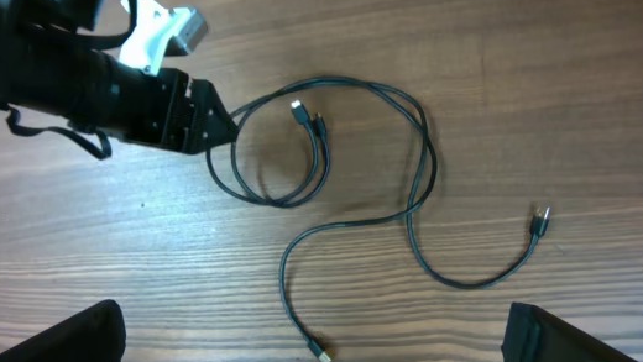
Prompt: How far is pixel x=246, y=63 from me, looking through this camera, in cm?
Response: Roughly 52.7 centimetres.

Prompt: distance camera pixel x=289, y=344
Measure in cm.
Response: Depth: 46.0 centimetres.

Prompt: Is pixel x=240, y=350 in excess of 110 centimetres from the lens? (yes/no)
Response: No

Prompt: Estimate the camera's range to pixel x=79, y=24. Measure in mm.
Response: It's about 272 millimetres away.

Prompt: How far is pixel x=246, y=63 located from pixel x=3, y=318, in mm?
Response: roughly 475 millimetres

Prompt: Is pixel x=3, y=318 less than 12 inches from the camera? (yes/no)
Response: No

